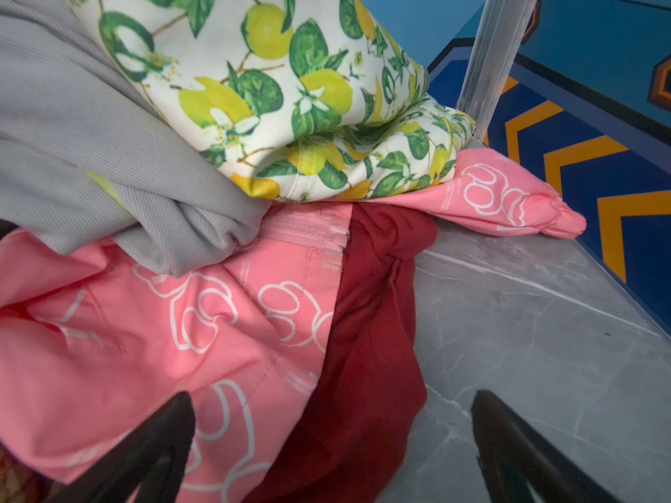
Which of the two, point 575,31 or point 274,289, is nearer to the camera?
point 274,289

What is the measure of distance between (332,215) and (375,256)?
0.039 metres

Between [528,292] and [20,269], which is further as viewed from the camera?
[528,292]

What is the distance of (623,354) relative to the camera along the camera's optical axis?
18.5 centimetres

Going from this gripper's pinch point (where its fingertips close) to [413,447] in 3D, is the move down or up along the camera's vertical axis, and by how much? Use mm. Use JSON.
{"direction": "down", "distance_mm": 50}

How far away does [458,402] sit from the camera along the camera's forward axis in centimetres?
16.7

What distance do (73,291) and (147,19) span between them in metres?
0.111

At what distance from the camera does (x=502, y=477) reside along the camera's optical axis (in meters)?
0.082

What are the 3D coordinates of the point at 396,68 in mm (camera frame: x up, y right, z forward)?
(106, 38, 172)

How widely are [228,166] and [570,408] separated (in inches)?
8.64

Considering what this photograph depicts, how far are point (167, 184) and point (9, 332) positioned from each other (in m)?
0.069

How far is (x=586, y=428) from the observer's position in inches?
6.29

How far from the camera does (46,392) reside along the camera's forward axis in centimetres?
9.3

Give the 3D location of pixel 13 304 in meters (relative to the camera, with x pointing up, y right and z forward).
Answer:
(-0.020, -0.127, 0.110)

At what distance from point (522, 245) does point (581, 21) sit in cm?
23.5

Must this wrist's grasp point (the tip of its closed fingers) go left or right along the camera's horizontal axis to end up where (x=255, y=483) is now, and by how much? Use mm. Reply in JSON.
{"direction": "left", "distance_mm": 28}

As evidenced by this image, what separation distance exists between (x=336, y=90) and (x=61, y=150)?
11.1 centimetres

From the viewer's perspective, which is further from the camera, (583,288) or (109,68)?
(583,288)

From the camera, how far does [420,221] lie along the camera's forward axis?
0.612ft

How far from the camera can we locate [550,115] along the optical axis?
33.2 centimetres

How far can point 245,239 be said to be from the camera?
150 millimetres

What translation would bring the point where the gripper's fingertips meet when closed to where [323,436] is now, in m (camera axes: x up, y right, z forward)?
(-0.033, -0.004, 0.039)

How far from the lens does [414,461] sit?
0.492ft

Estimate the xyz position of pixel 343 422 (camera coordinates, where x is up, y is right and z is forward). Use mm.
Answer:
(-75, 3, 134)

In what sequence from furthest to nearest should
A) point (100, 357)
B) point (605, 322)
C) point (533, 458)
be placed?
point (605, 322) > point (100, 357) > point (533, 458)

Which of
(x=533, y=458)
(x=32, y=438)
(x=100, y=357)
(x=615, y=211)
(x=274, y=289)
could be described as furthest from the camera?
(x=615, y=211)

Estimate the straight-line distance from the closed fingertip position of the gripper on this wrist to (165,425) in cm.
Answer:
4.9
